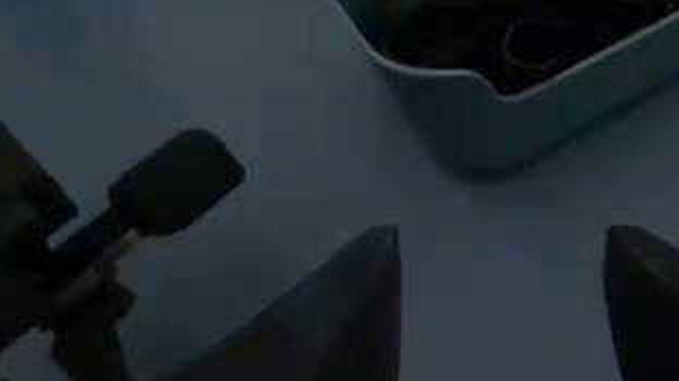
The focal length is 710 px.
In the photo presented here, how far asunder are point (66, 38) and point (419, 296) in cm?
34.0

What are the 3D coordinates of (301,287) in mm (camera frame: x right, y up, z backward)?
(-4, -11, -85)

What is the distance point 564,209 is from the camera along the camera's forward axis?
287 millimetres

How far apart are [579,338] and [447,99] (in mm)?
99

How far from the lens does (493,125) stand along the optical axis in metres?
0.274

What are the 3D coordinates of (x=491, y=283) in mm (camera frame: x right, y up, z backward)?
(60, -36, -278)

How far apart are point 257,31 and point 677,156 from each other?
0.852 feet

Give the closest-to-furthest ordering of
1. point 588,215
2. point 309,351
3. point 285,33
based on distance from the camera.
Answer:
point 309,351 → point 588,215 → point 285,33

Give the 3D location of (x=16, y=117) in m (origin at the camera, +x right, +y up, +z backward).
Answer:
(-0.194, 0.046, -0.464)

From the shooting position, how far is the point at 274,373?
2.55 inches

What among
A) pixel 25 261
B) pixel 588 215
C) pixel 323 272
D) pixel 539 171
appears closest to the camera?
pixel 323 272

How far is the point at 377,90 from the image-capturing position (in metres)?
0.370

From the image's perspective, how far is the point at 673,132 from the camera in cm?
29.0

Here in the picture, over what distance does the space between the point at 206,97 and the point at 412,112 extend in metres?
0.166

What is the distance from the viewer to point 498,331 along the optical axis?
0.265m

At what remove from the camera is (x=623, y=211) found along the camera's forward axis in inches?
10.89

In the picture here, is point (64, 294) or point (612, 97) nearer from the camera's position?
point (64, 294)

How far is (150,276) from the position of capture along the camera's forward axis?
0.343m

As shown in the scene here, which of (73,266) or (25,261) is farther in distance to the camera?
(73,266)

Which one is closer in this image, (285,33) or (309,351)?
(309,351)

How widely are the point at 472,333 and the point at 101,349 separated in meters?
0.128

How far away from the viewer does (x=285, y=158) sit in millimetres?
361

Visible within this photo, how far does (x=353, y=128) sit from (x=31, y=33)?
0.945 feet
